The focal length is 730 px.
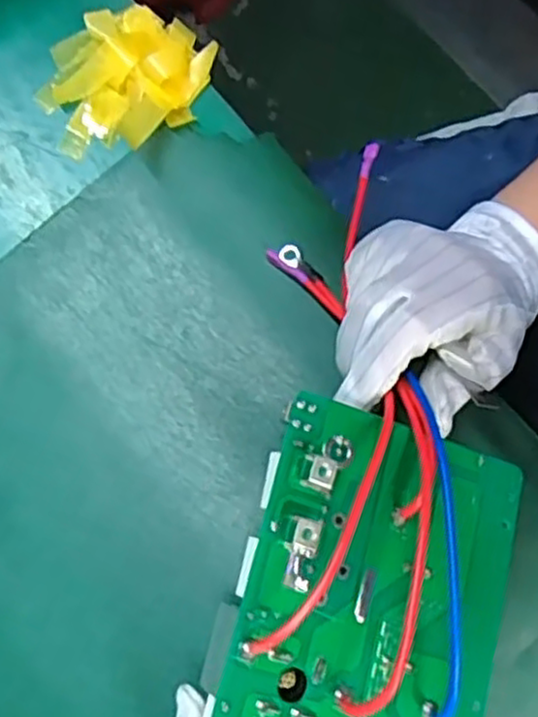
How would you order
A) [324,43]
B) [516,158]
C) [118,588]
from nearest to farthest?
[118,588], [516,158], [324,43]

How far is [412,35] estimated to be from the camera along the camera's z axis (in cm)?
117.5

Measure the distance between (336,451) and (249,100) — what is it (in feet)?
3.126

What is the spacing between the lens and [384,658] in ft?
0.933

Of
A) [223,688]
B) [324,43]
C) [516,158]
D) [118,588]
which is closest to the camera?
[223,688]

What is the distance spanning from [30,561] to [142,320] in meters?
0.130

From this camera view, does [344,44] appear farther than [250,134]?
Yes

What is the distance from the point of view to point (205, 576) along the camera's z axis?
1.162 ft

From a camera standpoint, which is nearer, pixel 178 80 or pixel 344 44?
pixel 178 80

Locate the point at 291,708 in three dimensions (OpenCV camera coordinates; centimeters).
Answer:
(0.8, 12.7, 26.9)

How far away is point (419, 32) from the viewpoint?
117.3 centimetres

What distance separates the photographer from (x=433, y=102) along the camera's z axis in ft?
3.860

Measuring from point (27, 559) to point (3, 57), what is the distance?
271 millimetres

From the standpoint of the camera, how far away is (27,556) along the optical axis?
35.6 centimetres

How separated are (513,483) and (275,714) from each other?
0.137 meters

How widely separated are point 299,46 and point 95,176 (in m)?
0.885

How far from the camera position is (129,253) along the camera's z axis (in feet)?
1.247

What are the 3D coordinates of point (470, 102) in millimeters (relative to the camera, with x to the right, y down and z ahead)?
(332, -422, 1183)

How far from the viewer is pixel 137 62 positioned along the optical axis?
1.243 ft

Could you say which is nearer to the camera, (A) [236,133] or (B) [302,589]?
(B) [302,589]

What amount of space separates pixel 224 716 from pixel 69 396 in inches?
6.86

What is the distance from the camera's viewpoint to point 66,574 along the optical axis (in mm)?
355

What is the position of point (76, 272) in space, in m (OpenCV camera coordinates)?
(-0.101, -0.045, 0.377)
